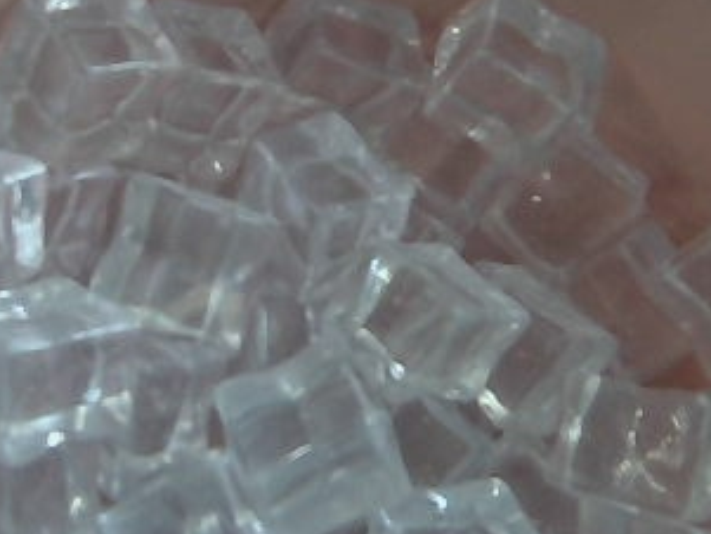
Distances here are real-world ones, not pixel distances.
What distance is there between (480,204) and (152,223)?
2.42 inches

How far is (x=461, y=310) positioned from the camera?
7.47 inches

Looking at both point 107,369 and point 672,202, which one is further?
point 672,202

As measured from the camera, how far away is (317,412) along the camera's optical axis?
0.591ft

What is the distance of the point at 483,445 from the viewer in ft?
0.64

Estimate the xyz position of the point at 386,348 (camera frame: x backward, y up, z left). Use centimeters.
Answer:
(-18.9, -1.4, -0.5)

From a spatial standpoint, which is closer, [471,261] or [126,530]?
[126,530]

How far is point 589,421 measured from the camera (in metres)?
0.20

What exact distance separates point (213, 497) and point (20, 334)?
4.0cm

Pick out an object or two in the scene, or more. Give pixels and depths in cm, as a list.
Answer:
- ice (301,417): 17.9 cm

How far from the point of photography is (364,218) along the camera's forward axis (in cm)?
18.4

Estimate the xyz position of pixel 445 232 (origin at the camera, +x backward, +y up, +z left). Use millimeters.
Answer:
(-205, 6, -17)

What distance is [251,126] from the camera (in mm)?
185

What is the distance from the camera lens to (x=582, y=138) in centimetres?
19.5

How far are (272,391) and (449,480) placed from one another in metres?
0.04

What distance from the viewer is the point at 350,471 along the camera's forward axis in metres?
0.18

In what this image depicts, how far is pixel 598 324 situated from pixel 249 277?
67mm
